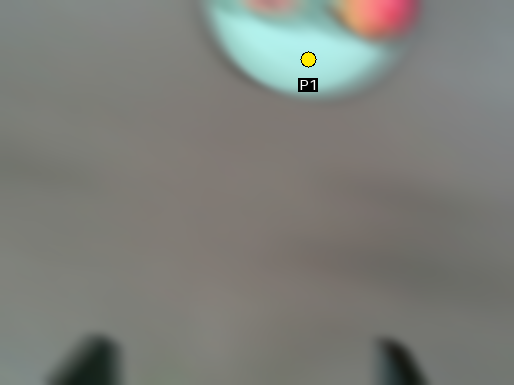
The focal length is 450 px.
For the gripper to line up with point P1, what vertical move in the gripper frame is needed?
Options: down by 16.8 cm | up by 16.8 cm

up by 16.8 cm

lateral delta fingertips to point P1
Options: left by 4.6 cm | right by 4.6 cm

right by 4.6 cm

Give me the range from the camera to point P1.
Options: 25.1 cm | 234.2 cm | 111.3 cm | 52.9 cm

52.9 cm

